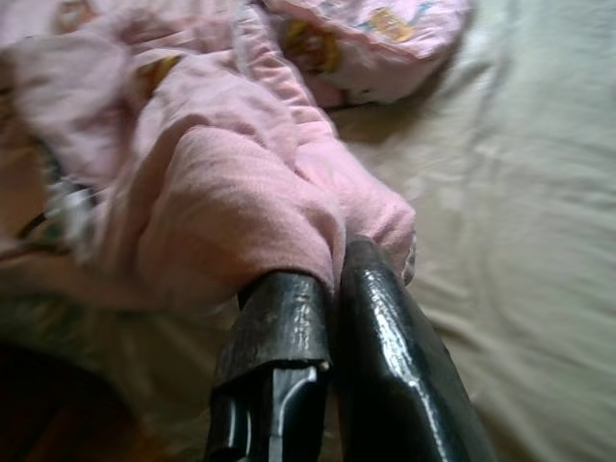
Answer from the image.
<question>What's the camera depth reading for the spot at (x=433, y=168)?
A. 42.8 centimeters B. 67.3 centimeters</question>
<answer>A.</answer>
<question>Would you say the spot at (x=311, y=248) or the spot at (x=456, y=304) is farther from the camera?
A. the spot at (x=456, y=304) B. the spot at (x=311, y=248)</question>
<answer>A.</answer>
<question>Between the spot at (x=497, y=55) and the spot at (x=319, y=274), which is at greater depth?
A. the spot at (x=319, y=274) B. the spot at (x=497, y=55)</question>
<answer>B.</answer>
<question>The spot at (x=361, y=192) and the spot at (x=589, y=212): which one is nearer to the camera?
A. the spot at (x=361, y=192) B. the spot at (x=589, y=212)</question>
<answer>A.</answer>
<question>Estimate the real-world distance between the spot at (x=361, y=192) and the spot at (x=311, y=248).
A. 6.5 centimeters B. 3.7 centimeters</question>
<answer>A.</answer>
